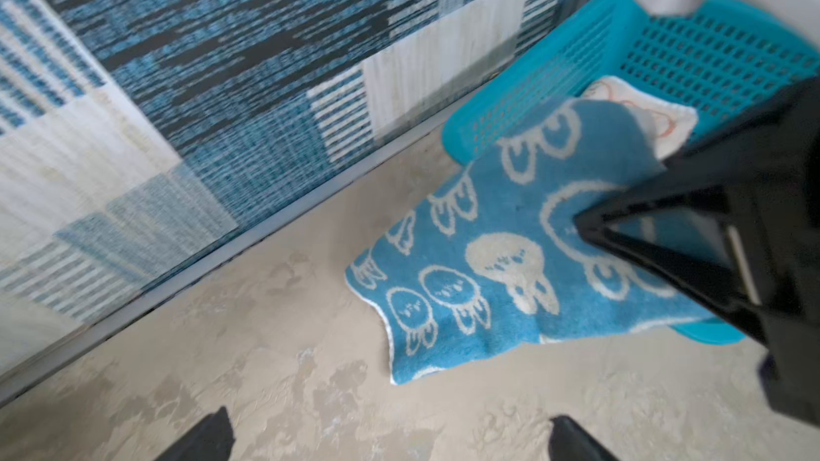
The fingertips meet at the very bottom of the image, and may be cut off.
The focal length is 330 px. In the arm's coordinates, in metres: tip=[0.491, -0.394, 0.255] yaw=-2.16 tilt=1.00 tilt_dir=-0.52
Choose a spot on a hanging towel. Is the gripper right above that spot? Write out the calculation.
Hanging towel: at (497, 247)
Where the gripper would land: (412, 449)
Offset right in the picture ~ 0.060 m
Offset up in the picture ~ 0.094 m
Picture right, in the arm's axes = (cos(yaw), sin(yaw)) = (cos(-2.16), sin(-2.16)) = (-0.556, -0.831)
Picture up, in the arm's axes = (-sin(yaw), cos(yaw)) = (0.831, -0.556)
Move = offset right * picture right + offset up * picture up = 0.060 * (-0.556, -0.831) + 0.094 * (0.831, -0.556) = (0.045, -0.102) m
Target = tip + move = (0.491, -0.394) + (0.045, -0.102) = (0.536, -0.496) m
Distance to move = sqrt(0.045**2 + (-0.102)**2) = 0.111 m
Lined up (within 0.02 m)? 0.111 >= 0.02, so no
